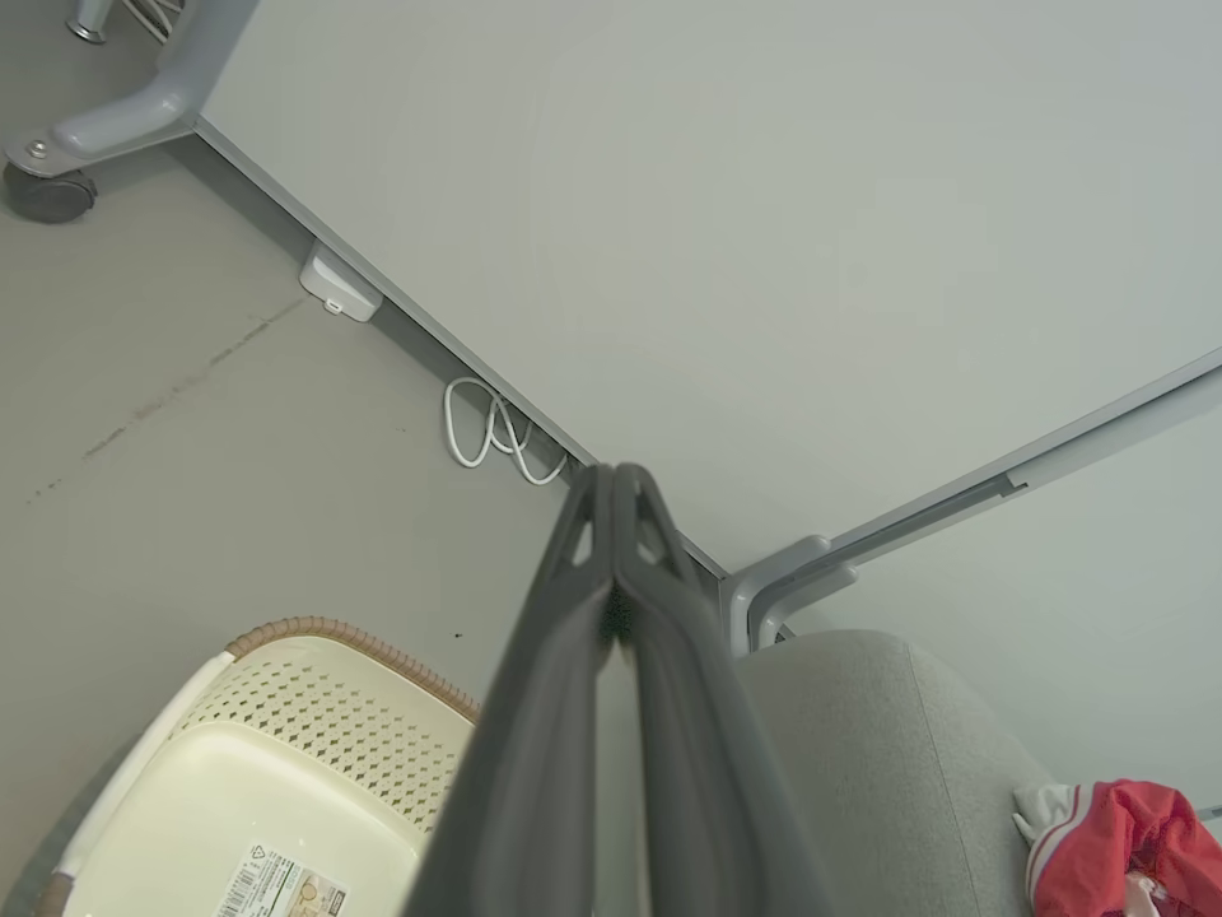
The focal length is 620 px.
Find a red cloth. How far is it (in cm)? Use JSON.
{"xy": [1132, 829], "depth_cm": 47.6}
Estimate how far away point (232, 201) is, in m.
0.723
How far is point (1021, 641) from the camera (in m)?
0.999
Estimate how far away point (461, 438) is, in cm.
80.9
